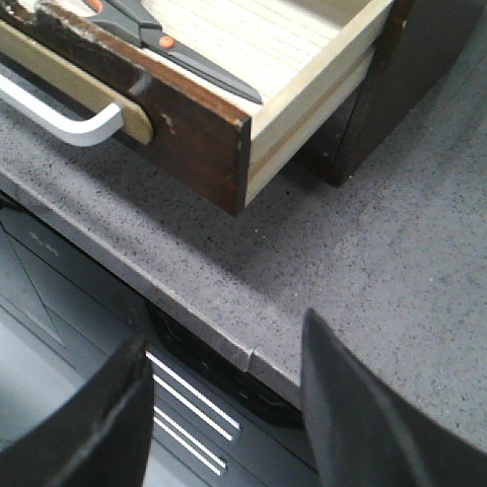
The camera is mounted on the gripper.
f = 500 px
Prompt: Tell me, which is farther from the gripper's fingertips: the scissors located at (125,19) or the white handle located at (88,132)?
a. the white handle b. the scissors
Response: b. the scissors

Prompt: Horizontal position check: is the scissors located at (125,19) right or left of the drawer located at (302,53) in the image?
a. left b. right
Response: a. left

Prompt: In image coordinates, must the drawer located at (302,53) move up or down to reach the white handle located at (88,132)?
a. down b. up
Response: a. down

